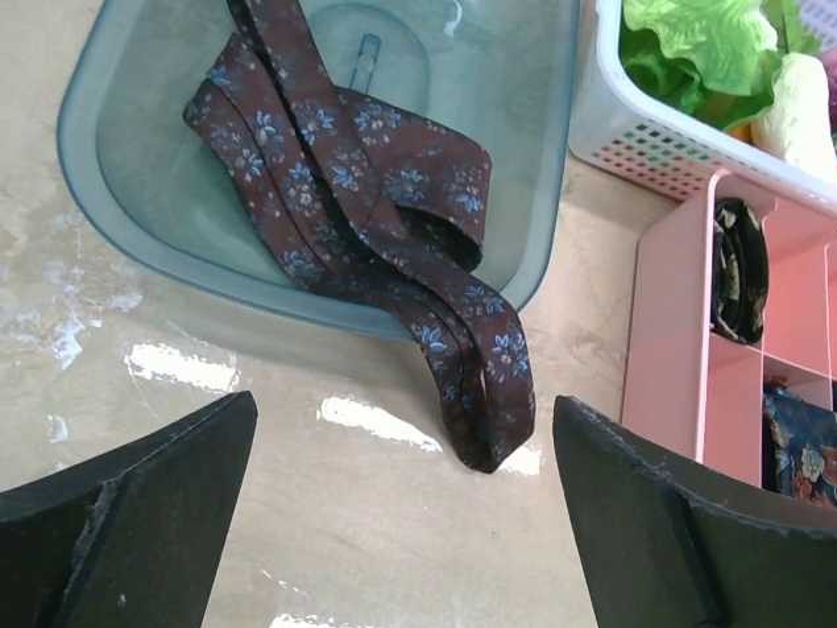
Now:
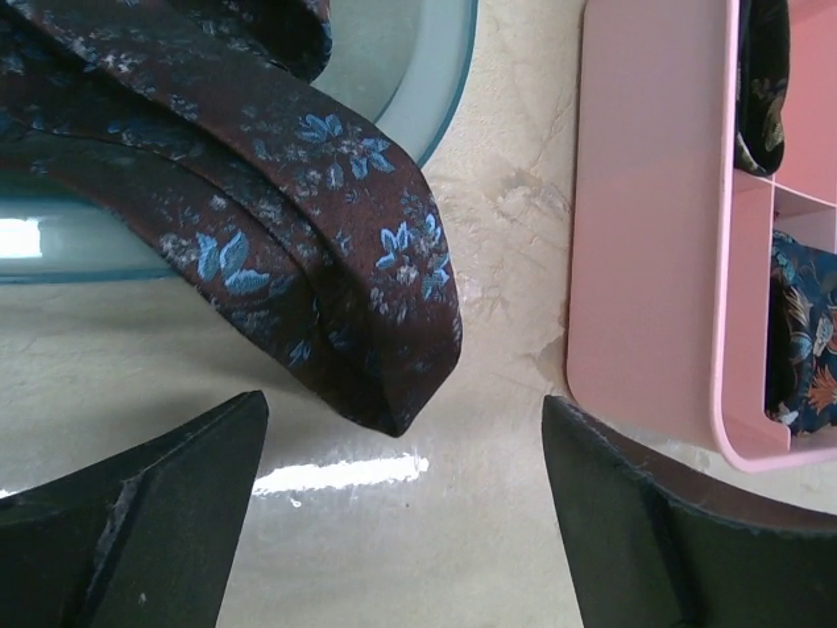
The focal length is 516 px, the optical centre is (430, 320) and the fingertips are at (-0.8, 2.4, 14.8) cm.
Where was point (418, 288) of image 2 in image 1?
[511, 368]
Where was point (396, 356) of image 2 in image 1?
[496, 402]
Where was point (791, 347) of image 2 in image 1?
[775, 461]
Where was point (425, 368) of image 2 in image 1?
[511, 420]
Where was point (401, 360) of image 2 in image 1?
[498, 406]
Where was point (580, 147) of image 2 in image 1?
[633, 322]
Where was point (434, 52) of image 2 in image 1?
[529, 264]
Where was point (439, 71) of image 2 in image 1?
[531, 273]
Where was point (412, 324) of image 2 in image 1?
[506, 386]
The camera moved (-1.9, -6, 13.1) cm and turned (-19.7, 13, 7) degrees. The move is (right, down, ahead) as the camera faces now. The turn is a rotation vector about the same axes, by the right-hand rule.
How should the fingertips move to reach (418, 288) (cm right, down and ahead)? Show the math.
Same point in image 1: (511, 368)
Lens distortion: small
Without the rotation = (511, 368) rotated by (19.7, -13, -7) degrees = (387, 184)
Disparity in y = 184 − 288 = -104 px
Pixels from centre = 184 − 320 = -136 px
Depth = (focal length × move down − pixels from centre × move ahead) / disparity = (516 × (-6) − (-136) × 13.1) / (-104) = (-3096 − (-1781.6)) / (-104) = -1314.4 / (-104) = 12.6 cm
Right of the camera = (x − centre x) × depth / focal length = (418 − 430) × 12.6 / 516 = -0.3 cm
Down from the camera = (y − centre y) × depth / focal length = (288 − 320) × 12.6 / 516 = -0.8 cm
From the fingertips = (right, down, depth) − fingertips = (-0.3, -0.8, 12.6) − (-0.8, 2.4, 14.8) = (0.5, -3.2, -2.2) cm
Between the fingers? no
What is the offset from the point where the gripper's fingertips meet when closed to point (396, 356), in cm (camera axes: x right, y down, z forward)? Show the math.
Same point in image 1: (496, 402)
Lens distortion: small
Without the rotation = (496, 402) rotated by (19.7, -13, -7) degrees = (376, 221)
Disparity in y = 221 − 356 = -135 px
Pixels from centre = 221 − 320 = -99 px
Depth = (focal length × move down − pixels from centre × move ahead) / disparity = (516 × (-6) − (-99) × 13.1) / (-135) = (-3096 − (-1296.9)) / (-135) = -1799.1 / (-135) = 13.3 cm
Right of the camera = (x − centre x) × depth / focal length = (396 − 430) × 13.3 / 516 = -0.9 cm
Down from the camera = (y − centre y) × depth / focal length = (356 − 320) × 13.3 / 516 = 0.9 cm
From the fingertips = (right, down, depth) − fingertips = (-0.9, 0.9, 13.3) − (-0.8, 2.4, 14.8) = (-0.1, -1.5, -1.5) cm
Between the fingers? no
